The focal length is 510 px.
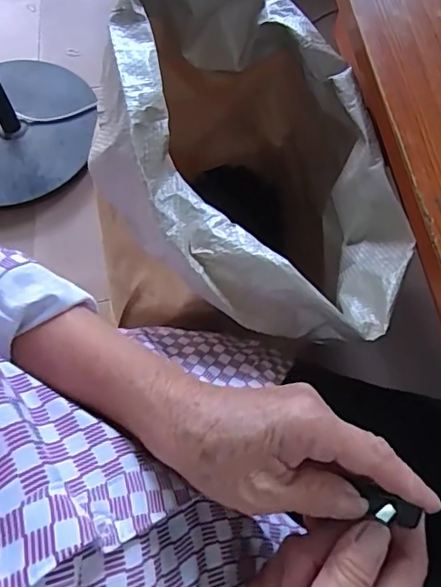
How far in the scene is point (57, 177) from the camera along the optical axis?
39.74 inches

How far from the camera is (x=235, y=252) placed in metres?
0.435

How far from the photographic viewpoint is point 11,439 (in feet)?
0.810

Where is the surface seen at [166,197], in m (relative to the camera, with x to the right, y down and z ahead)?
(-0.049, -0.093, 0.468)

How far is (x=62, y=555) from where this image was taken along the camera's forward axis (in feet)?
0.760

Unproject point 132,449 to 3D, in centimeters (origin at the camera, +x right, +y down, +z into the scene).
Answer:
(-4.6, 7.7, 30.5)

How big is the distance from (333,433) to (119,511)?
0.365ft

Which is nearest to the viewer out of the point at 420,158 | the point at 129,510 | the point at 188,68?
the point at 129,510

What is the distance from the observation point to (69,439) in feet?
0.954

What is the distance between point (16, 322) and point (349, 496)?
20.6cm

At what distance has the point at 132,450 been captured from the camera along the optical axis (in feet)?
1.000

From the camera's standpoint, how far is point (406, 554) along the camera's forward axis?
29.4 centimetres

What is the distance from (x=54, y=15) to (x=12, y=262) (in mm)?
1091

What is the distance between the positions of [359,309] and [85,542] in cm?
30.9

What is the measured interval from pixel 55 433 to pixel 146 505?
0.058m

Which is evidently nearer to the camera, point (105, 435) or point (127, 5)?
point (105, 435)

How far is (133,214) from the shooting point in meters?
0.440

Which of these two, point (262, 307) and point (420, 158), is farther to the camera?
point (262, 307)

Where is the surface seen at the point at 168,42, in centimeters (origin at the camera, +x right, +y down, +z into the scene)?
(-6.0, -29.2, 54.3)

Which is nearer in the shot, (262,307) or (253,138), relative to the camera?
(262,307)

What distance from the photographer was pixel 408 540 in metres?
0.297

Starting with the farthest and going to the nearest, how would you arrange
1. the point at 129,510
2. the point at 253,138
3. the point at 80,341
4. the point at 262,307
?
1. the point at 253,138
2. the point at 262,307
3. the point at 80,341
4. the point at 129,510

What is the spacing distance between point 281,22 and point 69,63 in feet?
2.662
